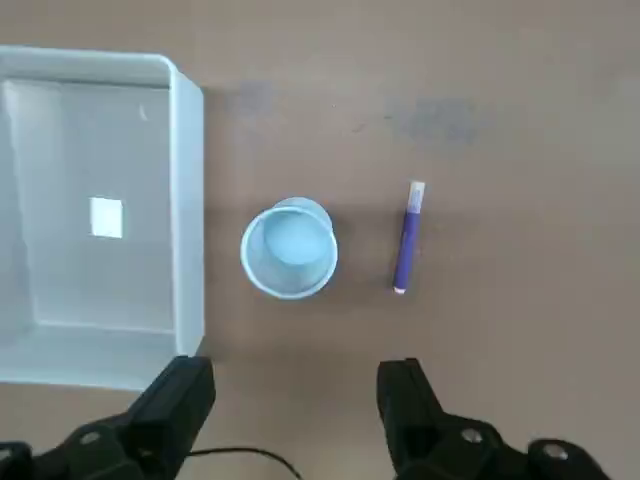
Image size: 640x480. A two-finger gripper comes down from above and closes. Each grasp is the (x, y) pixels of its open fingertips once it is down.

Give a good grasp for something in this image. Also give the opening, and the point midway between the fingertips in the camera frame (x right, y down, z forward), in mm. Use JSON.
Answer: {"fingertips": [[239, 225], [266, 236]], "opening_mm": 29, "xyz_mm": [-70, -13, 385]}

